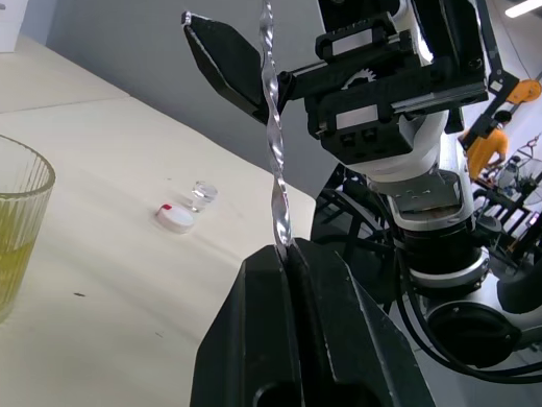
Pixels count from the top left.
Is the point at (460, 166) at a shallower depth than the small white cap seen at (174, 215)? (yes/no)

yes

Give me the range from the camera to the point at (439, 66).

About 6.4 in.

Based on this photo, what's the distance between the small white cap seen at (174, 215) and the point at (350, 49)?

It comes to 11.4 in.

Measured from the camera, is the point at (500, 366) farther than the point at (356, 138)? (yes/no)

yes

camera to the point at (350, 49) distance pls

7.1 in from the camera.

Camera-to-point at (123, 93) range?

The depth is 28.4 in.

Tell me the distance from the viewpoint to the point at (320, 99).

7.4 in.

